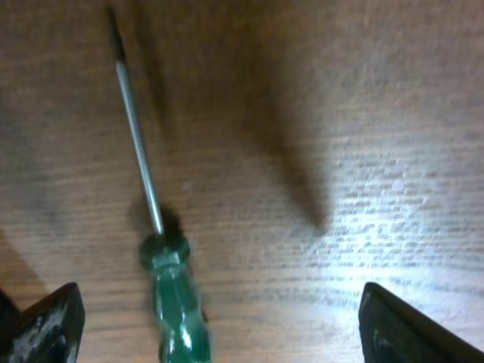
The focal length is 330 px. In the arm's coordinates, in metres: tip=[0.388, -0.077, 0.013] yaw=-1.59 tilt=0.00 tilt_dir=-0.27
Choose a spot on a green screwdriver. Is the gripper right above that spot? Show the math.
Green screwdriver: pixel (163, 251)
Going straight down, the gripper lands at: (224, 253)
Error right in the picture ≈ -0.019 m
Error up in the picture ≈ 0.008 m
Picture right, in the arm's axes = (cos(yaw), sin(yaw)) = (cos(-1.59), sin(-1.59)) = (-0.019, -1.000)
Picture up, in the arm's axes = (-sin(yaw), cos(yaw)) = (1.000, -0.019)
Move = error right × picture right + error up × picture up = -0.019 × (-0.019, -1.000) + 0.008 × (1.000, -0.019) = (0.008, 0.019) m
New position = tip + move = (0.388, -0.077) + (0.008, 0.019) = (0.396, -0.058) m
Length of the move = √(0.008² + 0.019²) = 0.021 m
Lined up (within 0.02 m)? 0.021 ≥ 0.02, so no
